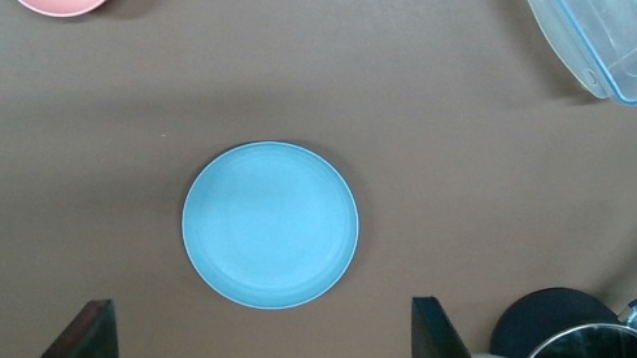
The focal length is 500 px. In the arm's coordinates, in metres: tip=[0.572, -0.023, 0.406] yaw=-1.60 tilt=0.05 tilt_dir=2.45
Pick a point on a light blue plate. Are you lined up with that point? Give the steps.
Light blue plate: pixel (271, 221)
Going straight down, the gripper lands at: (296, 119)
Offset right in the picture ≈ -0.031 m
Offset up in the picture ≈ -0.119 m
Picture right, in the arm's axes = (cos(yaw), sin(yaw)) = (cos(-1.60), sin(-1.60)) = (-0.029, -1.000)
Picture up, in the arm's axes = (-sin(yaw), cos(yaw)) = (1.000, -0.029)
Move = offset right * picture right + offset up * picture up = -0.031 * (-0.029, -1.000) + (-0.119) * (1.000, -0.029) = (-0.118, 0.034) m
Goal = tip + move = (0.572, -0.023) + (-0.118, 0.034) = (0.454, 0.011) m
Distance to move = sqrt((-0.118)^2 + 0.034^2) = 0.123 m
Lined up (within 0.02 m)? 0.123 >= 0.02, so no
